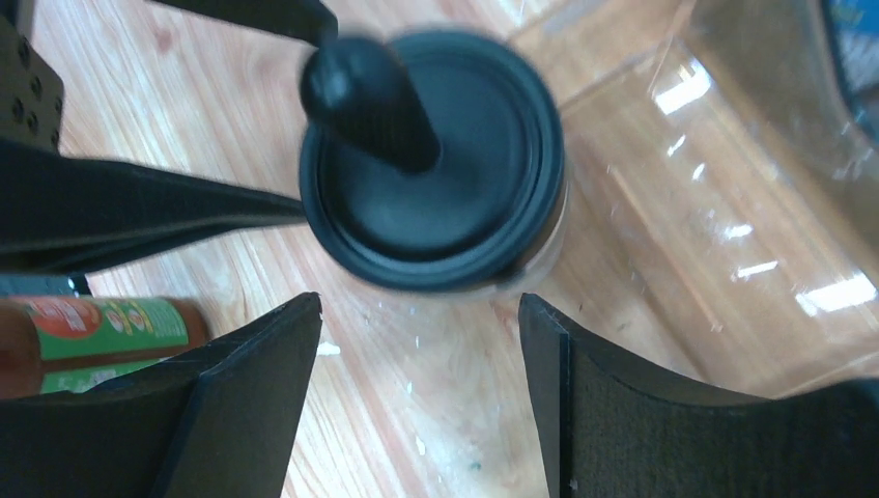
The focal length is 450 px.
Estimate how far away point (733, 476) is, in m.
0.047
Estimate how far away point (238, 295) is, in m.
0.234
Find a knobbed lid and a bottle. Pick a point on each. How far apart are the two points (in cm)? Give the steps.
Knobbed lid: at (428, 227), depth ≈ 9.5 cm
Bottle: at (78, 341), depth ≈ 16.9 cm
Gap in the image plane ≈ 14.1 cm
Depth gap = 16.9 - 9.5 = 7.4 cm
Straight-line distance = √(gap in the image plane² + depth gap²) = √(14.1² + 7.4²) = 15.9 cm
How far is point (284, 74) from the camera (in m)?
0.242
